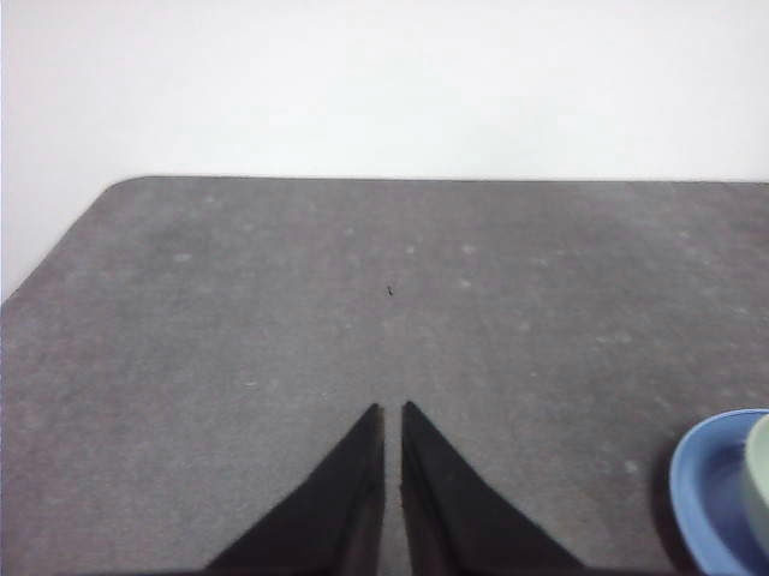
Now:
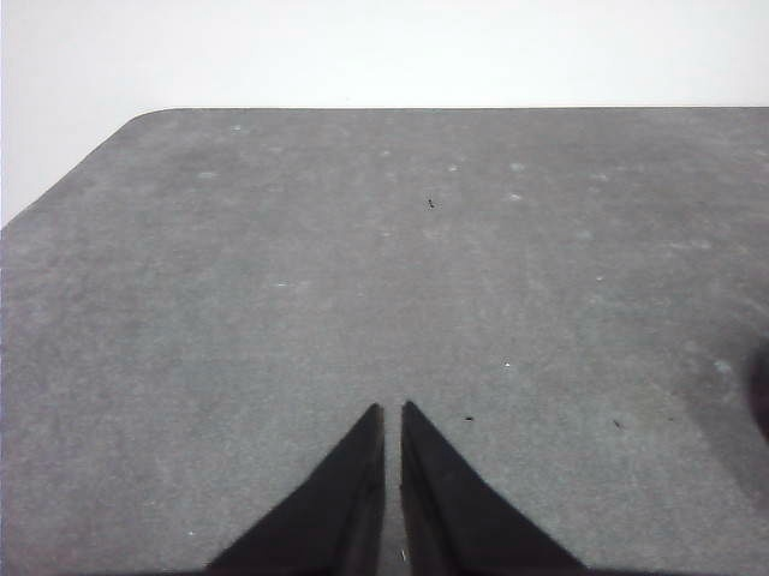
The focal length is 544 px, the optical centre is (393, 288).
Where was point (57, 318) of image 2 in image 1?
[48, 423]
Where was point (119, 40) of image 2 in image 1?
[95, 114]
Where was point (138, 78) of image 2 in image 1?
[113, 149]
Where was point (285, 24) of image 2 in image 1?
[256, 104]
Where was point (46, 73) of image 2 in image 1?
[21, 143]
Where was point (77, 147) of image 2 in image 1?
[51, 209]
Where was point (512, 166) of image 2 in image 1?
[464, 248]
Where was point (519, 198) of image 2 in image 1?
[469, 285]
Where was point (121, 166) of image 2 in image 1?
[99, 246]
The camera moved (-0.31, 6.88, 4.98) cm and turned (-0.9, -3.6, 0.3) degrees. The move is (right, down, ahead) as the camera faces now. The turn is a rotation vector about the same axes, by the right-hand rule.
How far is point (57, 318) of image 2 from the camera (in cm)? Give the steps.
In image 1: (48, 423)
Lens distortion: small
Corrected for the turn = (48, 423) rotated by (0.9, 3.6, -0.3) degrees = (96, 411)
Shift in y = 411 - 318 = 93 px
Pixels from centre = 411 - 288 = 123 px
Depth = (focal length * move down - pixels from centre * move ahead) / shift = (544 * 6.88 - 123 * 4.98) / 93 = (3742.72 - 612.54) / 93 = 3130.18 / 93 = 33.7 cm
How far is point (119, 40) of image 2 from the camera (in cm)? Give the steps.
In image 1: (95, 114)
Lens distortion: small
Corrected for the turn = (95, 114) rotated by (0.9, 3.6, -0.3) degrees = (136, 112)
Shift in y = 112 - 40 = 72 px
Pixels from centre = 112 - 288 = -176 px
Depth = (focal length * move down - pixels from centre * move ahead) / shift = (544 * 6.88 - (-176) * 4.98) / 72 = (3742.72 - (-876.48)) / 72 = 4619.2 / 72 = 64.2 cm
